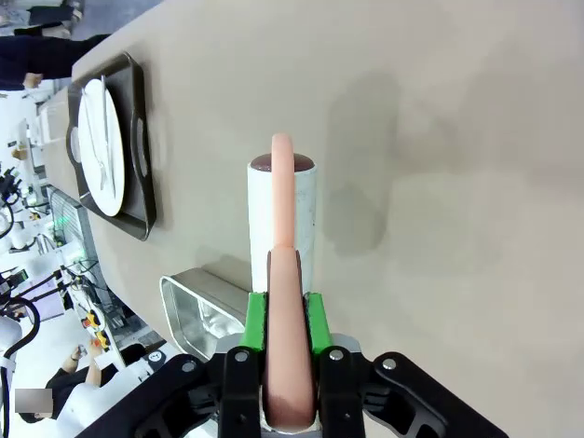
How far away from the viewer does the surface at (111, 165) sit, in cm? 54cm
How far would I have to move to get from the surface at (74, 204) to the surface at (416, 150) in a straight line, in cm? 187cm
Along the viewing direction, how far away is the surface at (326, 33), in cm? 24cm
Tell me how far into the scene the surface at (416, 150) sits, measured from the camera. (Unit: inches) 9in
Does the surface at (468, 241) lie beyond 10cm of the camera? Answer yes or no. yes
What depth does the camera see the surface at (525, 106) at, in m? 0.16m
